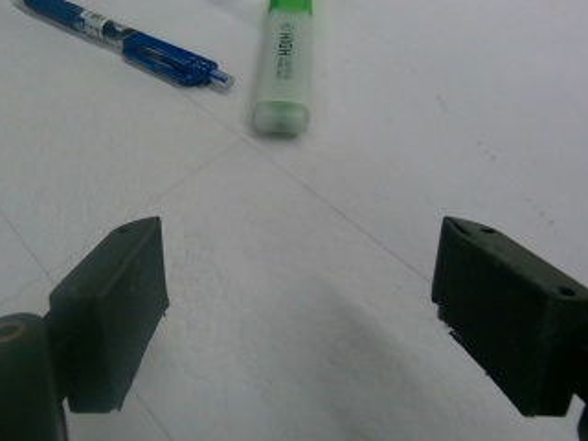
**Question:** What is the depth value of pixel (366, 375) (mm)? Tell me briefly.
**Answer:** Pixel (366, 375) has a depth from the camera of 124 millimeters.

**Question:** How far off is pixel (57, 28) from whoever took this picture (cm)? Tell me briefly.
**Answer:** From the lens, pixel (57, 28) is about 20.7 centimeters away.

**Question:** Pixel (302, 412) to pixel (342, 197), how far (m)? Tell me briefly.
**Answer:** In the real scene, pixel (302, 412) and pixel (342, 197) are separated by 0.080 meters, point to point.

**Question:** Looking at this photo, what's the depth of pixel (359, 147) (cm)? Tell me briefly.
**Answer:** The depth of pixel (359, 147) is 17.5 centimeters.

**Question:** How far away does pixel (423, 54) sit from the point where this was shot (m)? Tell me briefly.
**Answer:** Pixel (423, 54) appears at a camera distance of 0.216 meters.

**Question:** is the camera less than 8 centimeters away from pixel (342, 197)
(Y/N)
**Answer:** N

